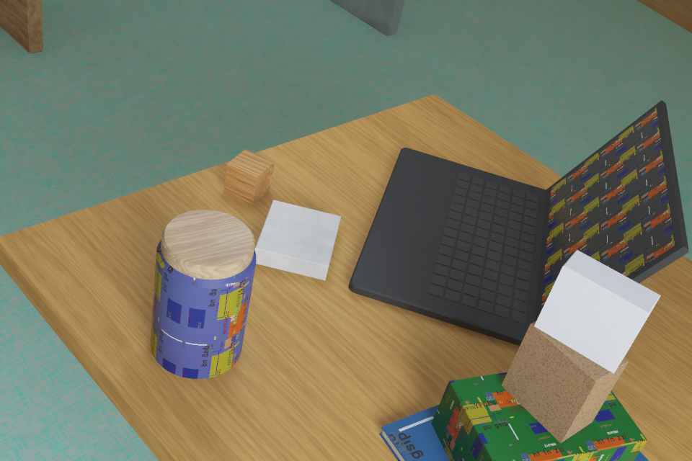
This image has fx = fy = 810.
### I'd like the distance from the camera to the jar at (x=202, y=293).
The jar at (x=202, y=293) sits 683 mm from the camera.

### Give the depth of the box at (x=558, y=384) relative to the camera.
The box at (x=558, y=384) lies at roughly 669 mm from the camera.

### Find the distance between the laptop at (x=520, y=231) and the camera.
From the viewpoint of this photo, the laptop at (x=520, y=231) is 1024 mm away.

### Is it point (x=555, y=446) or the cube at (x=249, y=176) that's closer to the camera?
Of point (x=555, y=446) and the cube at (x=249, y=176), the shallower in depth is point (x=555, y=446).

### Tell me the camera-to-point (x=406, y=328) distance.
From the viewpoint of this photo, point (x=406, y=328) is 865 mm away.

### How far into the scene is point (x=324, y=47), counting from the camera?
Looking through the camera, point (x=324, y=47) is about 2735 mm away.

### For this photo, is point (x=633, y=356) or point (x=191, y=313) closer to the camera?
In the depth comparison of point (x=633, y=356) and point (x=191, y=313), the closer one is point (x=191, y=313).

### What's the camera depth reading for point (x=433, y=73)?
Relative to the camera, point (x=433, y=73) sits at a depth of 2742 mm.

